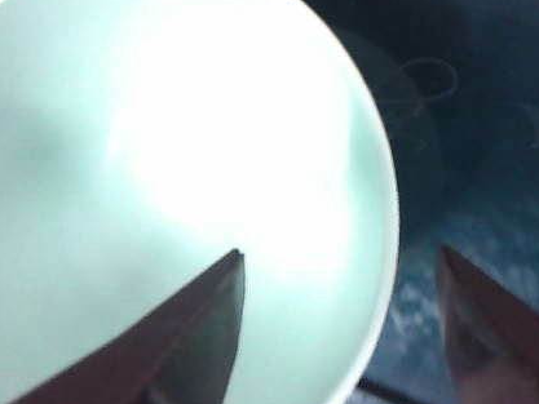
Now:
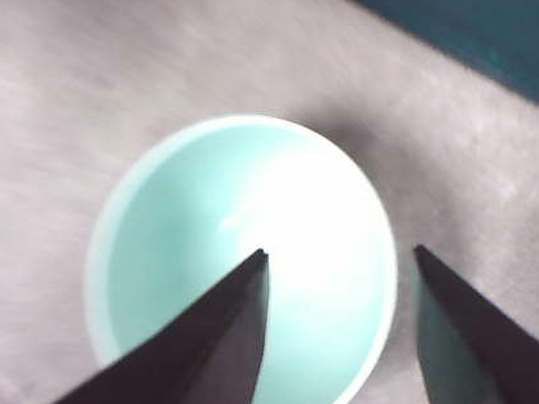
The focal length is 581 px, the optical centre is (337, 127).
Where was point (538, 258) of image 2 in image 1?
out of view
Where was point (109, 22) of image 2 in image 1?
out of view
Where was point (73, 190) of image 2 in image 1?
out of view
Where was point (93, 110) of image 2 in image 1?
out of view
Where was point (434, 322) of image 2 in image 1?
on the gripper
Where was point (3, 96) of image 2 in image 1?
out of view
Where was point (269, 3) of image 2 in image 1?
out of view
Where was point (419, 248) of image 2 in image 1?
on the gripper
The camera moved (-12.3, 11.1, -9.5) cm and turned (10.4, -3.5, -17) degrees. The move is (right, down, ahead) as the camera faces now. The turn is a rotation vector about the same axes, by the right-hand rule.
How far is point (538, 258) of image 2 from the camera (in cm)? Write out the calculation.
In image 1: out of view, so can't triangulate
Depth ≈ 24.5 cm
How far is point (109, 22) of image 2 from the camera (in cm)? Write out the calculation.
In image 1: out of view, so can't triangulate
Depth ≈ 32.5 cm
